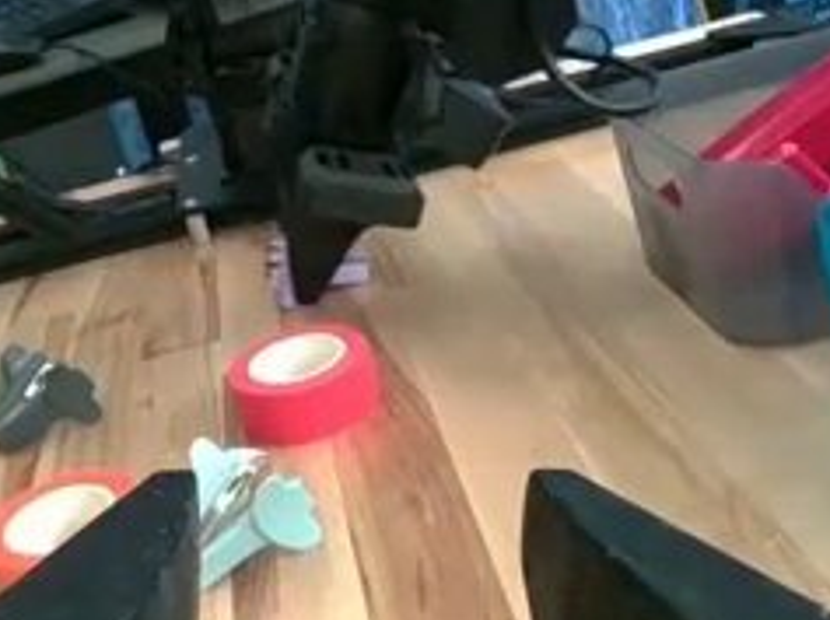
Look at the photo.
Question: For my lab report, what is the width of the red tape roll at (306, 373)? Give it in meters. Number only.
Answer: 0.061

